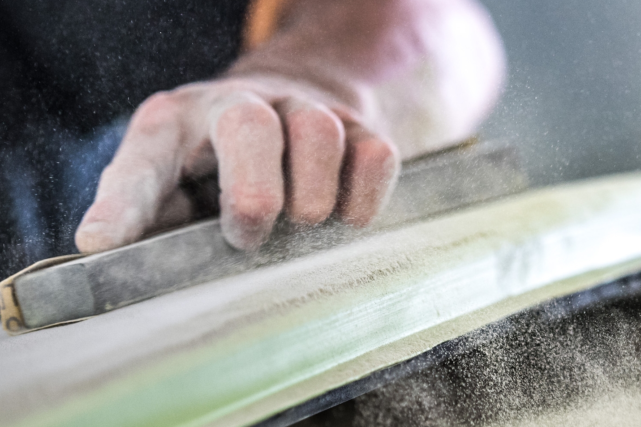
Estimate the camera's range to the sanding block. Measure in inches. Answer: 10.7 inches
